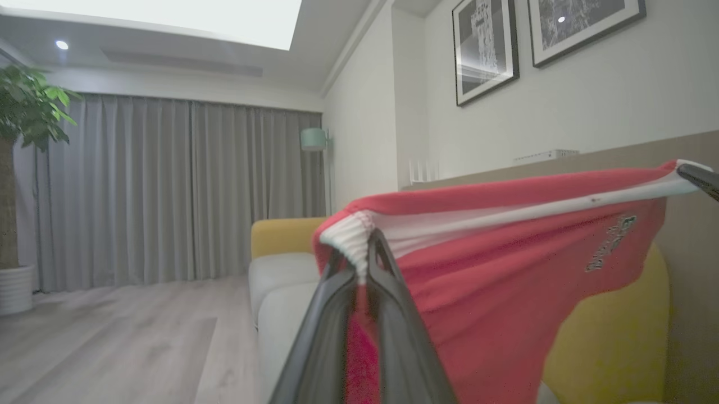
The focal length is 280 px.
Q: How far back from point x=462, y=155 is point x=429, y=90 along the optical axis? Answer in a sentence.
A: The camera's distance to point x=429, y=90 is greater than its distance to point x=462, y=155 by 0.9 ft.
Q: In terms of distance from the camera, by what margin does point x=128, y=221 exceed point x=253, y=350? Answer in a sentence.
A: The front-to-back separation from point x=253, y=350 back to point x=128, y=221 is 4.6 ft.
Q: Compute the depth of point x=268, y=70 in camera coordinates. Answer in a sentence.
A: From the lens, point x=268, y=70 is about 10.3 ft away.
Q: If I'm looking through this camera, how far away is point x=191, y=170? Answer in a sentence.
A: Point x=191, y=170 appears at a camera distance of 10.2 ft.
Q: distance from point x=177, y=190 to point x=429, y=90? Tell me briefly.
A: Straight-line distance, point x=177, y=190 to point x=429, y=90: 9.3 ft.
